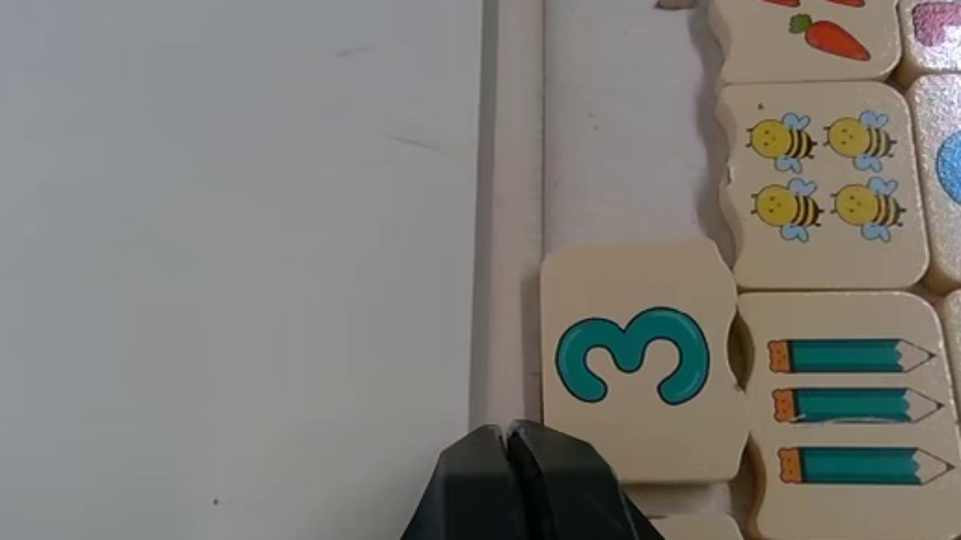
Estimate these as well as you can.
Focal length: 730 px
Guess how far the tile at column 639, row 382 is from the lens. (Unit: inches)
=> 4.2in
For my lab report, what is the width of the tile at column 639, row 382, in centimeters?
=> 2.7cm
